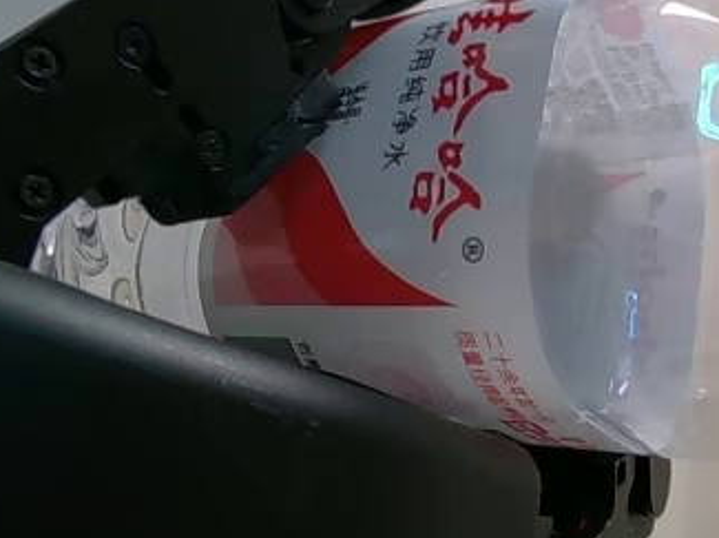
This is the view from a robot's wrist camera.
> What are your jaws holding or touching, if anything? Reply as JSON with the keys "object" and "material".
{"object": "bottle", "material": "clear plastic"}
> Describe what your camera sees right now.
A clear plastic bottle with a white and red label printed in Chinese characters fills much of the view, lying sideways in the image. Black mechanical gripper parts, some with visible screws, are at the left and bottom. The background at the right edge is pale and plain.
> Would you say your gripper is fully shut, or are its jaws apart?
My gripper's jaws are apart, with an object between them.
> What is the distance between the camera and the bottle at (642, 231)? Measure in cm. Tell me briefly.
I'd estimate 8.2 centimetres.
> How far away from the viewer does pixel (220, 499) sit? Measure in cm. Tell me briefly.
6.4 centimetres, roughly.
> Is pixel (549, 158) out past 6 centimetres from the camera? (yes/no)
yes
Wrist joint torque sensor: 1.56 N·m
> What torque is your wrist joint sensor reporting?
The wrist joint sensor is reporting 1.56 N·m.
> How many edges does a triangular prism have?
A triangular prism has nine edges.
